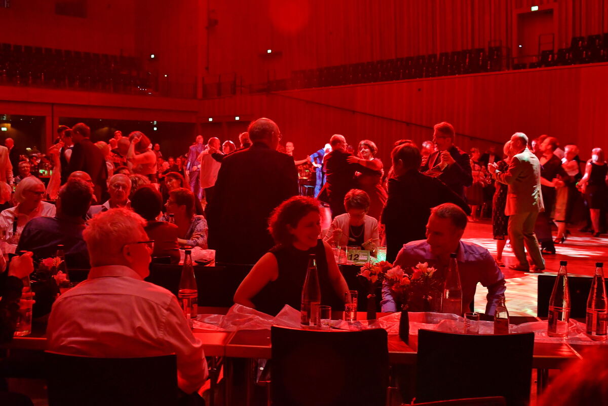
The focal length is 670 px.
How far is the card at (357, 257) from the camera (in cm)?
441.7
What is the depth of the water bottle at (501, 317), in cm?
268.0
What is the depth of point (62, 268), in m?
2.988
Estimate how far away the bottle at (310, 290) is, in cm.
283.0
